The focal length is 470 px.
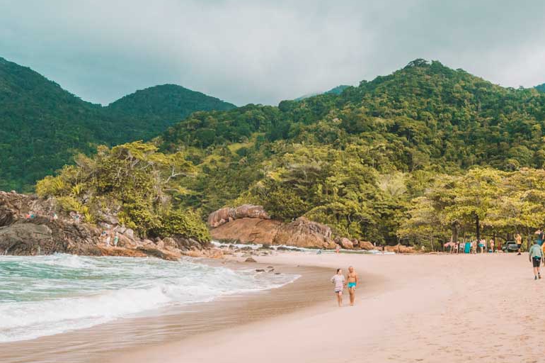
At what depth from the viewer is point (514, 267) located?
22.5 metres

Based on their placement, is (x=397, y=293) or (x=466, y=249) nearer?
(x=397, y=293)

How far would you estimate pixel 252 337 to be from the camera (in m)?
9.53

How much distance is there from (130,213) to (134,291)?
24.6m

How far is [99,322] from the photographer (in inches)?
470

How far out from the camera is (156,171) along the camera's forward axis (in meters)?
43.5

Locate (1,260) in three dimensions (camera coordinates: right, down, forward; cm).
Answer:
(-1389, 399, 2599)

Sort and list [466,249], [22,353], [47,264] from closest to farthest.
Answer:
[22,353] → [47,264] → [466,249]

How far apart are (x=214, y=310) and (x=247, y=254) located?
92.7 ft

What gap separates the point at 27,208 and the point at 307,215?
36802 millimetres

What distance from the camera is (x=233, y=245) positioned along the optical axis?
54.9 m

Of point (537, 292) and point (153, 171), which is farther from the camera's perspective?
point (153, 171)

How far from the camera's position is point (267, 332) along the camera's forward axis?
9.96 metres

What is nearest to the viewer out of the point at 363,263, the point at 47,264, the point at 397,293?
the point at 397,293

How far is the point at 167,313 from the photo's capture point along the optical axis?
13429 millimetres

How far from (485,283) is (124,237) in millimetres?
26942

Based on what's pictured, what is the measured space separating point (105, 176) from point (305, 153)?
4088 cm

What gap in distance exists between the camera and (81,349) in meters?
9.00

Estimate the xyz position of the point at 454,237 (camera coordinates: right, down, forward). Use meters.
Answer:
(17.94, 5.53, 45.56)

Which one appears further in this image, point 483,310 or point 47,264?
point 47,264

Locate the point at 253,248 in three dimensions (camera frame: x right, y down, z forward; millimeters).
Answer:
(-1972, 7090, 51591)

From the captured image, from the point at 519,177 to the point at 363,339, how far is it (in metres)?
38.0

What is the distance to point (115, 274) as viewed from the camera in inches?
869
